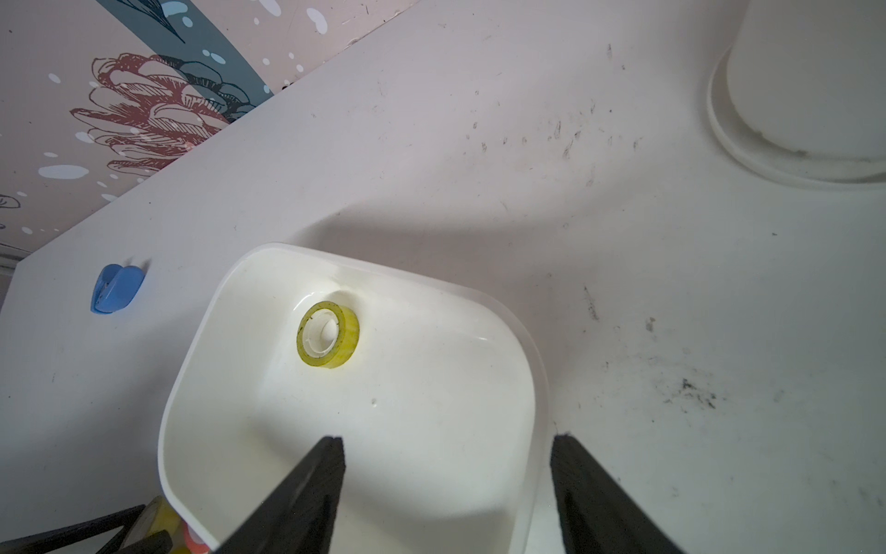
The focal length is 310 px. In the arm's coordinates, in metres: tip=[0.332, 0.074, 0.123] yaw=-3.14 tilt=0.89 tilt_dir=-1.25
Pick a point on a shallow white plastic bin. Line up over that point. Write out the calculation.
Shallow white plastic bin: pixel (435, 400)
Where the gripper would land: (509, 426)
Gap right in the picture ≈ -0.050 m
Gap up in the picture ≈ 0.013 m
Picture right, in the arm's axes = (cos(yaw), sin(yaw)) = (cos(-3.14), sin(-3.14)) = (-1.000, -0.002)
Picture up, in the arm's axes = (-sin(yaw), cos(yaw)) = (0.002, -1.000)
Move = gap right × picture right + gap up × picture up = -0.050 × (-1.000, -0.002) + 0.013 × (0.002, -1.000) = (0.050, -0.013) m
Goal = tip + move = (0.332, 0.074) + (0.050, -0.013) = (0.382, 0.061) m
Distance to move = √(0.050² + (-0.013)²) = 0.052 m
Lined up before the move (within 0.02 m)? 0.052 ≥ 0.02, so no
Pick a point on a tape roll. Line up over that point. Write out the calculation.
Tape roll: pixel (327, 337)
Where the gripper would land: (509, 426)
Gap right in the picture ≈ -0.148 m
Gap up in the picture ≈ 0.058 m
Picture right, in the arm's axes = (cos(yaw), sin(yaw)) = (cos(-3.14), sin(-3.14)) = (-1.000, -0.002)
Picture up, in the arm's axes = (-sin(yaw), cos(yaw)) = (0.002, -1.000)
Move = gap right × picture right + gap up × picture up = -0.148 × (-1.000, -0.002) + 0.058 × (0.002, -1.000) = (0.148, -0.058) m
Goal = tip + move = (0.332, 0.074) + (0.148, -0.058) = (0.480, 0.016) m
Distance to move = √(0.148² + (-0.058)²) = 0.159 m
Lined up before the move (within 0.02 m)? 0.159 ≥ 0.02, so no
